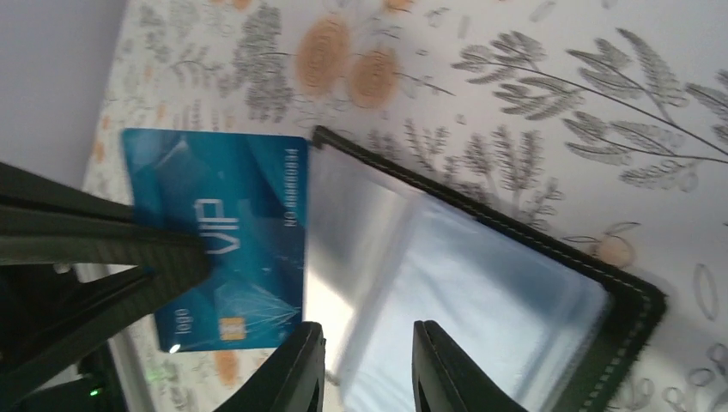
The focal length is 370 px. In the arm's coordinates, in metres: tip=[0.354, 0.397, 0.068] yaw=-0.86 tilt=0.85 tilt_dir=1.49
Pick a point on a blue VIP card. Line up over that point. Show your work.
Blue VIP card: pixel (218, 182)
Where the gripper would land: (456, 316)
Offset right in the image: about -0.047 m
Offset up in the image: about 0.045 m
Image right, in the arm's axes = (cos(yaw), sin(yaw)) = (cos(-0.86), sin(-0.86)) = (0.652, -0.758)
Image up, in the arm's axes = (-sin(yaw), cos(yaw)) = (0.758, 0.652)
Move = offset right * image right + offset up * image up = -0.047 * (0.652, -0.758) + 0.045 * (0.758, 0.652) = (0.003, 0.065) m
Target = tip + move = (0.354, 0.397) + (0.003, 0.065) = (0.357, 0.462) m
Length of the move = sqrt(0.003^2 + 0.065^2) = 0.065 m
Lined up before moving (within 0.02 m)? 0.065 >= 0.02, so no
